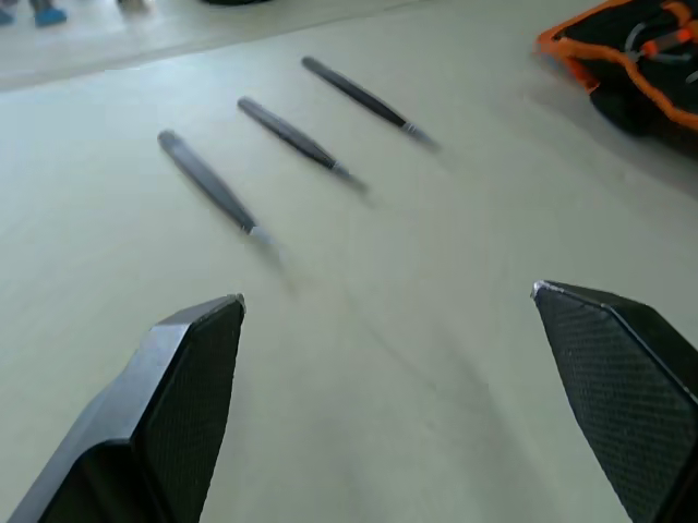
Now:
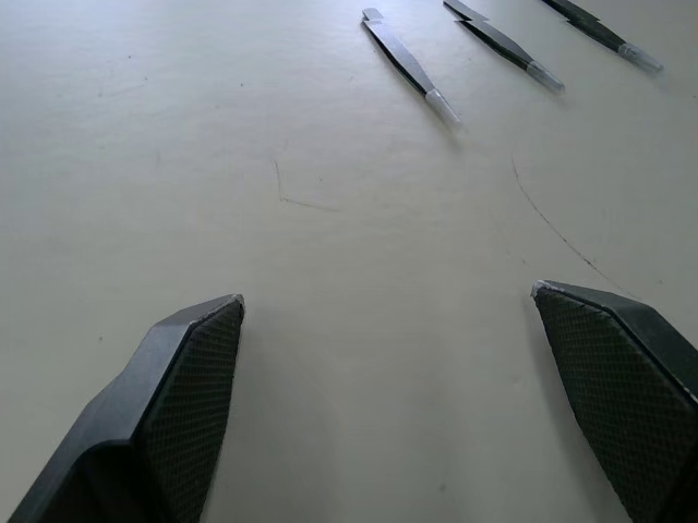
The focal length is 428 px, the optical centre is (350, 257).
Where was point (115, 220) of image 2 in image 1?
out of view
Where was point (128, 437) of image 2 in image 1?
on the gripper
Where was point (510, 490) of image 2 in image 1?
out of view
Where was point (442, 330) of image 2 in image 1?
out of view
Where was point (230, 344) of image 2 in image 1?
on the gripper
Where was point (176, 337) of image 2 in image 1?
on the gripper
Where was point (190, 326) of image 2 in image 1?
on the gripper
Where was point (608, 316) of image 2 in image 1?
on the gripper
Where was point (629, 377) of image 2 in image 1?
on the gripper
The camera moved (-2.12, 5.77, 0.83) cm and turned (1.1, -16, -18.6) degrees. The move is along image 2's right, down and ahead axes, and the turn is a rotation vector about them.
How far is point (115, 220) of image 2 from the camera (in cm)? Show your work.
Same point in image 1: out of view, so can't triangulate
Depth ≈ 12.0 cm
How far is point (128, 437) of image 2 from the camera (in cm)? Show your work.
Same point in image 1: it moves with the camera, so can't triangulate
Depth ≈ 5.5 cm
